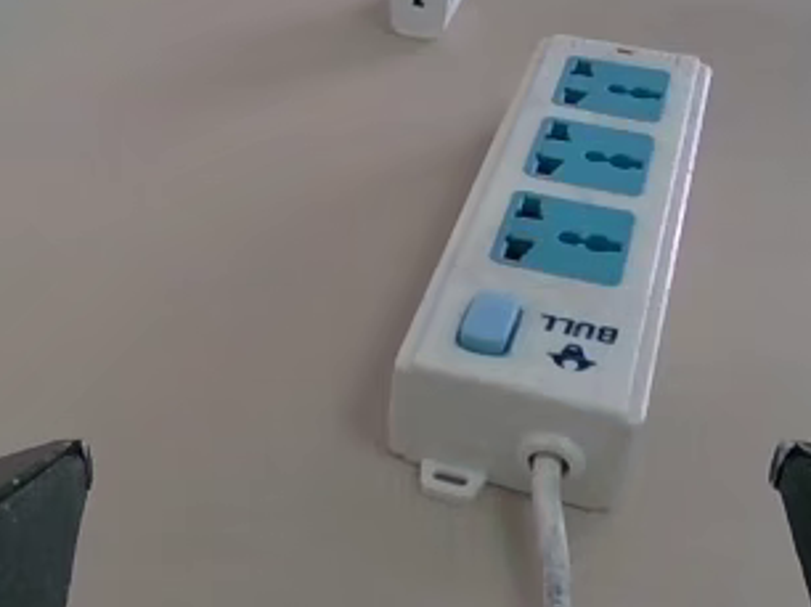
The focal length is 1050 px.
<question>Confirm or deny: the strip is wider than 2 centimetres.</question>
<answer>yes</answer>
